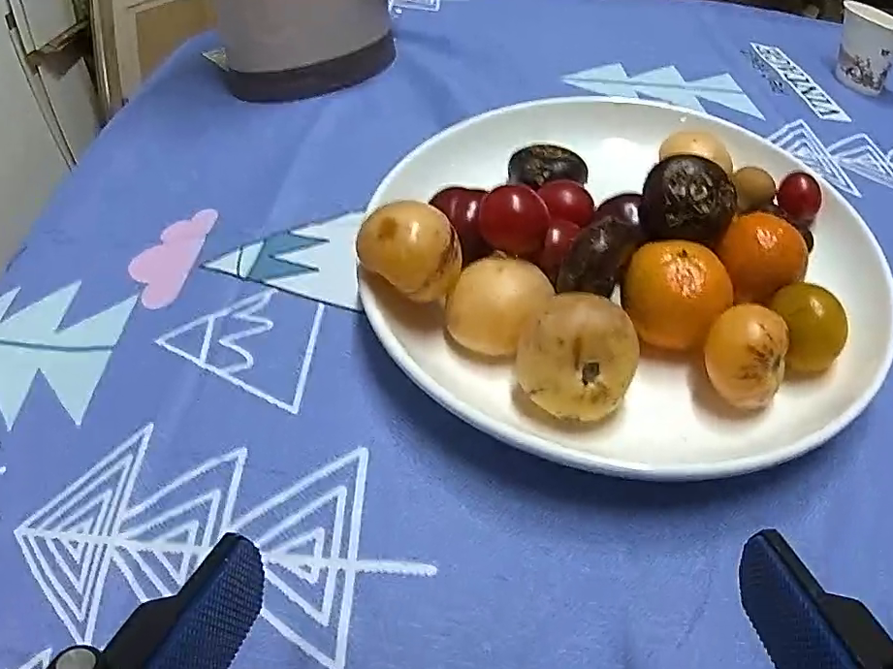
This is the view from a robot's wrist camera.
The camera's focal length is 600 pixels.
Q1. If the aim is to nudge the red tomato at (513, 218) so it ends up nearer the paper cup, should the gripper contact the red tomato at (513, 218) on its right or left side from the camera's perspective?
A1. left

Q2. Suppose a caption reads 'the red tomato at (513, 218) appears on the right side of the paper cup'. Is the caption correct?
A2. no

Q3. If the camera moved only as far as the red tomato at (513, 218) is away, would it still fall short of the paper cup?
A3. yes

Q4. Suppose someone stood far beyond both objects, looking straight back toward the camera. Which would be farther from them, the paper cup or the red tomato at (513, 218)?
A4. the red tomato

